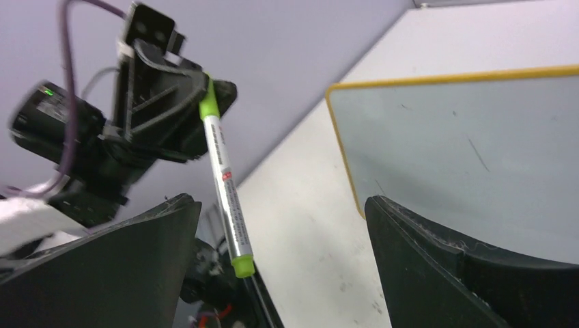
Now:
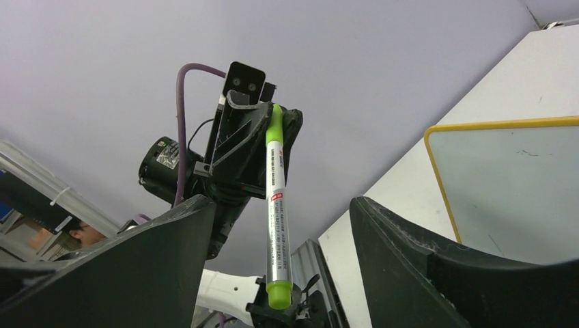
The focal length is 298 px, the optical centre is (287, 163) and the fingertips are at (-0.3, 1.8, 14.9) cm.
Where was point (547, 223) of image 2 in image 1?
[418, 168]
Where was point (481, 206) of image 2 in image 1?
[370, 156]
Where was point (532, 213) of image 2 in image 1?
[408, 160]
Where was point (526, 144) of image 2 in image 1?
[405, 100]
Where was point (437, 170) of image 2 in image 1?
[336, 124]
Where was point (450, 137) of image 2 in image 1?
[347, 94]
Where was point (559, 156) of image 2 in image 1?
[428, 110]
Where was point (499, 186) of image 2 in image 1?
[384, 138]
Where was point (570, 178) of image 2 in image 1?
[434, 128]
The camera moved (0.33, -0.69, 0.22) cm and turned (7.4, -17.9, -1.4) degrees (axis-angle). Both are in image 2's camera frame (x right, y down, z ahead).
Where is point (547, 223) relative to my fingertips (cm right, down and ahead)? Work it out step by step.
Same point in image 1: (418, 168)
Lens distortion: small
With the camera's turn undone = (418, 168) rotated by (-7.4, 17.9, 1.4) degrees = (554, 218)
Disparity in x = 554 - 547 = 7 px, too small to triangulate
Depth by eye ≈ 25.0 cm
Right of the camera ≈ 22.2 cm
Down from the camera ≈ 5.1 cm
Offset = (right, down, depth) - fingertips = (22.2, 5.1, 25.0) - (-0.3, 1.8, 14.9) = (22.5, 3.3, 10.1) cm
If I closed now, would that point be between the fingertips? no
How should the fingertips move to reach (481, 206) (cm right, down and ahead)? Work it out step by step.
Same point in image 1: (370, 156)
Lens distortion: small
With the camera's turn undone = (370, 156) rotated by (-7.4, 17.9, 1.4) degrees = (485, 201)
Disparity in y = 201 - 206 = -5 px, too small to triangulate
Depth by eye ≈ 31.1 cm
Right of the camera ≈ 20.5 cm
Down from the camera ≈ 4.6 cm
Offset = (right, down, depth) - fingertips = (20.5, 4.6, 31.1) - (-0.3, 1.8, 14.9) = (20.8, 2.8, 16.2) cm
If I closed now, would that point be between the fingertips? no
